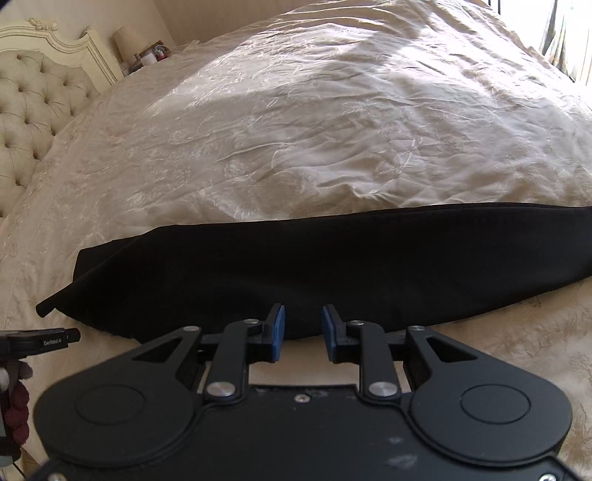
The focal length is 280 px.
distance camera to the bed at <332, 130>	408 millimetres
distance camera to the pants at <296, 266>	295 millimetres
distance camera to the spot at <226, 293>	296 millimetres
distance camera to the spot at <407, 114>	390 millimetres
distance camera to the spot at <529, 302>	205 millimetres
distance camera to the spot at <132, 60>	1337 millimetres
